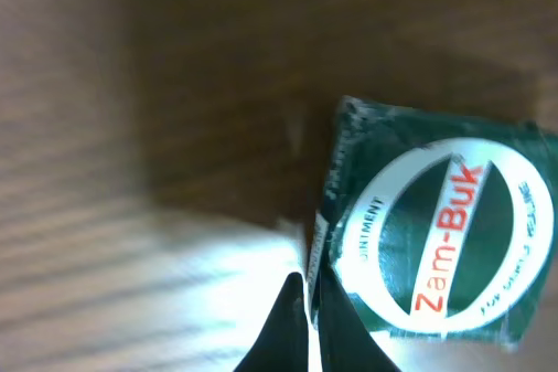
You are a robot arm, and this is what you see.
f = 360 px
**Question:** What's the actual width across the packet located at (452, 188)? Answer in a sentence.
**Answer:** The width across the packet located at (452, 188) works out to 60 mm.

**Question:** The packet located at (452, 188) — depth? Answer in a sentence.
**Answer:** The range from the camera to the packet located at (452, 188) is 83 mm.

